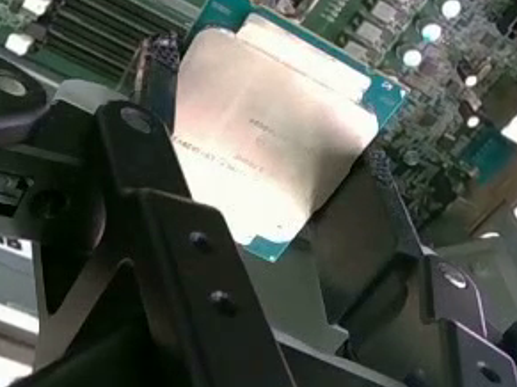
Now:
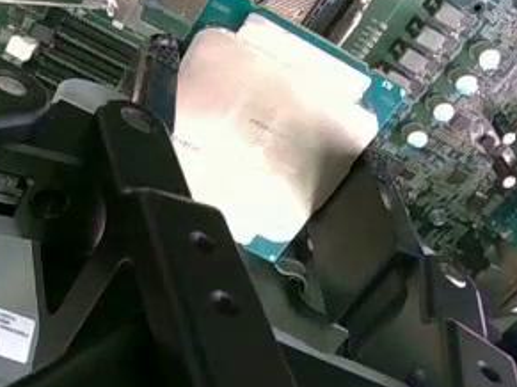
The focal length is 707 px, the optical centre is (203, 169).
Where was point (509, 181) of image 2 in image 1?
[472, 121]
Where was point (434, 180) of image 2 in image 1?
[407, 123]
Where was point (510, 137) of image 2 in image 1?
[472, 80]
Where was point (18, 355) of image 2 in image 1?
hidden
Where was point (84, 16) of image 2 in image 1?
out of view
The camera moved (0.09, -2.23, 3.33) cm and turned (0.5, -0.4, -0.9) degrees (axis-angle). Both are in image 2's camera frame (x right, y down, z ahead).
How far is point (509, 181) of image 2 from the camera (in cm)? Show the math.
Same point in image 1: (472, 121)
Lens distortion: small
With the camera's turn undone = (472, 121) rotated by (-0.5, 0.4, 0.9) degrees = (478, 131)
Disparity in y = 131 − 181 = -50 px
Pixels from centre = 131 − 169 = -38 px
Depth = (focal length × move down − pixels from centre × move ahead) ÷ disparity = (707 × (-2.23) − (-38) × 3.33) ÷ (-50) = (-1576.61 − (-126.54)) ÷ (-50) = -1450.07 ÷ (-50) = 29.0 cm
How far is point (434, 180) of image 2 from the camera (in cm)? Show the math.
Same point in image 1: (407, 123)
Lens distortion: small
With the camera's turn undone = (407, 123) rotated by (-0.5, 0.4, 0.9) degrees = (413, 132)
Disparity in y = 132 − 180 = -48 px
Pixels from centre = 132 − 169 = -37 px
Depth = (focal length × move down − pixels from centre × move ahead) ÷ disparity = (707 × (-2.23) − (-37) × 3.33) ÷ (-48) = (-1576.61 − (-123.21)) ÷ (-48) = -1453.4 ÷ (-48) = 30.3 cm
